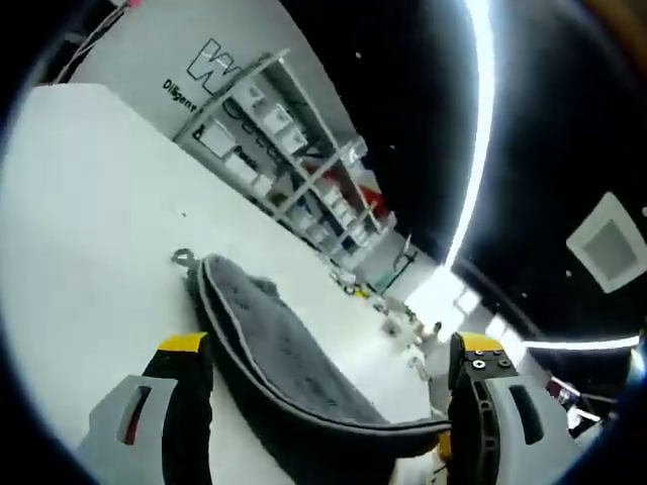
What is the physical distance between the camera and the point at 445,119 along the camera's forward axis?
1986 mm

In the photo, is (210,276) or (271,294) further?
(271,294)

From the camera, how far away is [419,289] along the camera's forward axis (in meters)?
5.40

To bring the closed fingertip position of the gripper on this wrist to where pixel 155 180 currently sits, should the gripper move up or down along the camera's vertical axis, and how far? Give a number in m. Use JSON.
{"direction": "up", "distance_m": 0.170}

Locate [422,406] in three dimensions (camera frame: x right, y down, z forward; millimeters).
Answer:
(263, 457, 417)

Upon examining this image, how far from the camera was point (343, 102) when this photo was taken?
296.6 centimetres

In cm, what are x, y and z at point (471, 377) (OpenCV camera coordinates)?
(6.2, 5.8, 6.2)

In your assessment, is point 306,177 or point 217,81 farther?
point 306,177

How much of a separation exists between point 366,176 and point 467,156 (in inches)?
94.61

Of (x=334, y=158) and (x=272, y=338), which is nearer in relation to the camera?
(x=272, y=338)

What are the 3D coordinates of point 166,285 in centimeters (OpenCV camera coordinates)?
(-16.6, 4.6, 17.3)

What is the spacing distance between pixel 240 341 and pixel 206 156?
2128 millimetres

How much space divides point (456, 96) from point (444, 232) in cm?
319.4

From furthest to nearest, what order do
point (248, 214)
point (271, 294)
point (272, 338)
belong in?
1. point (248, 214)
2. point (271, 294)
3. point (272, 338)

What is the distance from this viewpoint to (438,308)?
16.304 feet

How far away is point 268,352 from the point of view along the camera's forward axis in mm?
190

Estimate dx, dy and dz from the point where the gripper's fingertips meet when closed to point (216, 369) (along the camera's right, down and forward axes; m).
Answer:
(-0.092, 0.060, 0.019)

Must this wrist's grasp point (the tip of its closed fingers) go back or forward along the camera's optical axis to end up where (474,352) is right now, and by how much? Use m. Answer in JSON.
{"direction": "back", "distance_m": 0.047}

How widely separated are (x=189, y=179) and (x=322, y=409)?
2.033 ft

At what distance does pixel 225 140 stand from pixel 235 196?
1.49 metres

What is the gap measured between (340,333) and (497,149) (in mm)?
2727

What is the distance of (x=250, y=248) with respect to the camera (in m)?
0.50

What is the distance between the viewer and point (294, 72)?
2127 mm

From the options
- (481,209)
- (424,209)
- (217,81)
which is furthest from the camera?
(424,209)

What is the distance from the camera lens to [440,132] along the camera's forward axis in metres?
2.24

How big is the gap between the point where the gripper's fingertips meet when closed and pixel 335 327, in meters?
0.42

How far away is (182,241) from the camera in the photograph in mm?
262
